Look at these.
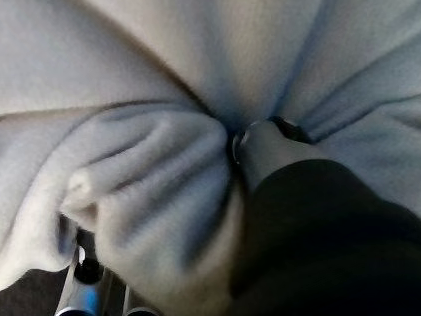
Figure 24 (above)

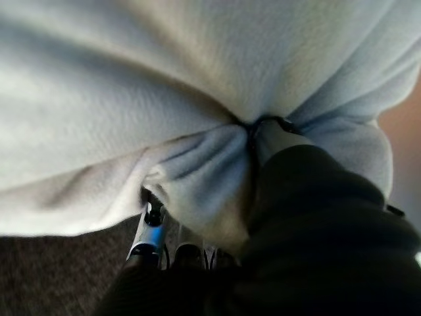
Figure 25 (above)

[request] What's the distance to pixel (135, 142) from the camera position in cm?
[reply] ~7.0 centimeters.
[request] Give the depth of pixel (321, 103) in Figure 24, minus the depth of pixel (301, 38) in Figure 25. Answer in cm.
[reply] 2.2 centimeters.
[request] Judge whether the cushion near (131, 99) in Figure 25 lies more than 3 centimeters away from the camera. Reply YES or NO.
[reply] YES.
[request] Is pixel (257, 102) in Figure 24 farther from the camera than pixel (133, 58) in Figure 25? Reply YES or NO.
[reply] YES.
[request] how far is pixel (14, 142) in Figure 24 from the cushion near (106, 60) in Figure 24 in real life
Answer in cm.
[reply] ~2.9 centimeters.
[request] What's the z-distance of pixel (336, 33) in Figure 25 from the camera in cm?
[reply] ~6.6 centimeters.
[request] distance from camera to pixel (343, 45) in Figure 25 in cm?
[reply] ~6.9 centimeters.
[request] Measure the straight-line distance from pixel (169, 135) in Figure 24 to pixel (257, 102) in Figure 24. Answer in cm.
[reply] ~2.7 centimeters.
